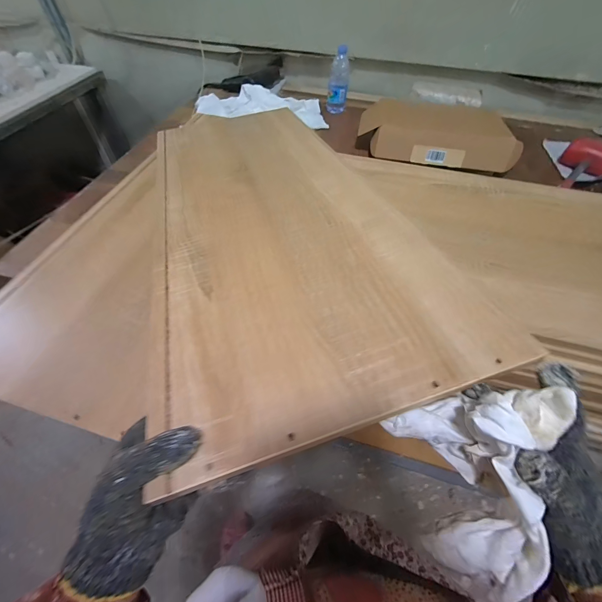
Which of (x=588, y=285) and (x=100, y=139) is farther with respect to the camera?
(x=100, y=139)

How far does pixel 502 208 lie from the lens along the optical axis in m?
0.499

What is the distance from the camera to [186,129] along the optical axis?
68.9cm

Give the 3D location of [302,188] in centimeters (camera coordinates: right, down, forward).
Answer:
(0.1, -19.2, 46.8)

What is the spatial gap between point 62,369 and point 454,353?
0.465 metres

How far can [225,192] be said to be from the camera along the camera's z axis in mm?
476

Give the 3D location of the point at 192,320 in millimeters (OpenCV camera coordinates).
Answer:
(-119, 21, 302)

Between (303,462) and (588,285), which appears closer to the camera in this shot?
(588,285)

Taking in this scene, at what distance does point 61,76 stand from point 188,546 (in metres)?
2.073

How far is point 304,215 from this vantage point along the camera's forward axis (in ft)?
1.357

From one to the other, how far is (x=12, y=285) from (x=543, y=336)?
2.508 feet

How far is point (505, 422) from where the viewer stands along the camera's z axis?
0.230m

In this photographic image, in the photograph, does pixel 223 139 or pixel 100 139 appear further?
pixel 100 139

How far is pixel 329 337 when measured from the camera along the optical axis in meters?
0.279

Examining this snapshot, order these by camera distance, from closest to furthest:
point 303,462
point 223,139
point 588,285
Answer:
point 588,285, point 223,139, point 303,462

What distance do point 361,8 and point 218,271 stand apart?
4.462 feet

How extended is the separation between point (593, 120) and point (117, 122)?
2318 millimetres

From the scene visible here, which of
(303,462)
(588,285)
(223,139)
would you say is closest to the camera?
(588,285)

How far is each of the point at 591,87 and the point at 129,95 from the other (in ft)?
6.940

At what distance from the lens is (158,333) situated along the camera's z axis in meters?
0.295

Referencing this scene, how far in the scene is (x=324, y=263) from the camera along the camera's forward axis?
0.347 meters

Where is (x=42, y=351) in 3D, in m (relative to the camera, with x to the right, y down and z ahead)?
(-0.352, 0.068, 0.369)

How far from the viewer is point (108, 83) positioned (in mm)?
1442
